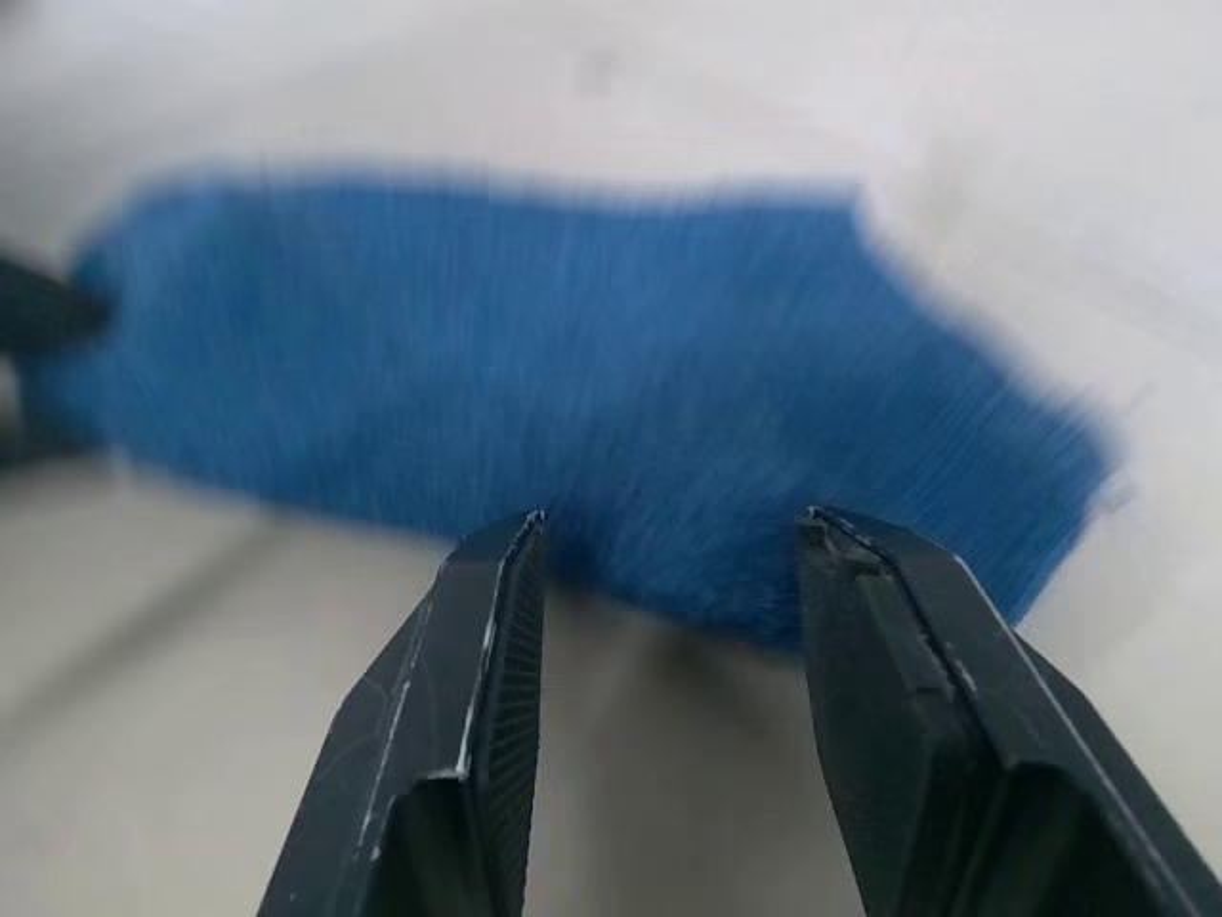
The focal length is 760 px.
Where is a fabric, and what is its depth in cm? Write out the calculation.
Location: (434, 358)
Edge pixels: (114, 223), (1086, 504)
Apparent size = √((1086 - 114)² + (504 - 223)²) = 1012 px
Actual size ≈ 15.0 cm
Depth = focal length · actual size / apparent size = 760 · 15.0 / 1012 = 11.3 cm
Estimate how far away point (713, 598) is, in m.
0.096
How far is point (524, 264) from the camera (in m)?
0.120
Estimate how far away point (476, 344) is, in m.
0.112
